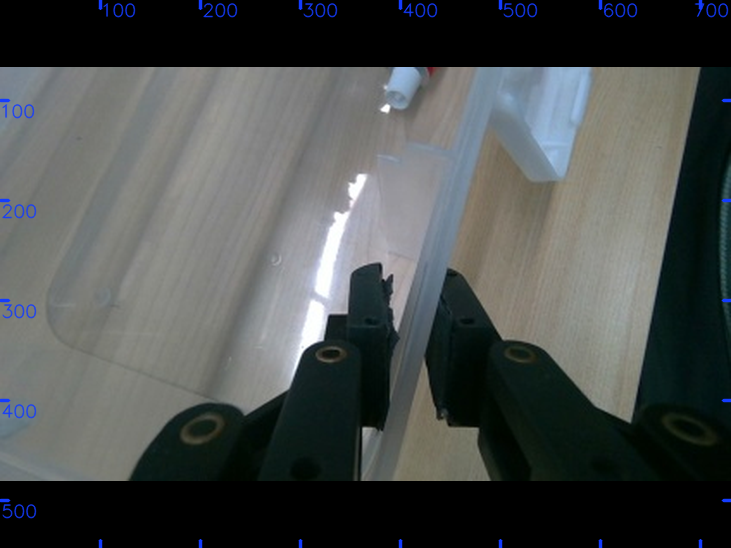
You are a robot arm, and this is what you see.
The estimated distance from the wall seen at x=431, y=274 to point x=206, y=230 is 15 cm.
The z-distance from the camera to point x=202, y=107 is 21 cm.
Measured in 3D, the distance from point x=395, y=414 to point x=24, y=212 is 24 cm.
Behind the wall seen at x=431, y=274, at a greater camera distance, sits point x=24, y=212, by 12 cm.
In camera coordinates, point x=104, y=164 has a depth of 21 cm.
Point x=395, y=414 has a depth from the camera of 8 cm.
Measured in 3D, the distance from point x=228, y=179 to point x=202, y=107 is 5 cm.
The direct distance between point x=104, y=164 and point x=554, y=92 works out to 22 cm.
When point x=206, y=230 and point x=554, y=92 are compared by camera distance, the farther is point x=206, y=230.
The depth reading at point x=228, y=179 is 20 cm.
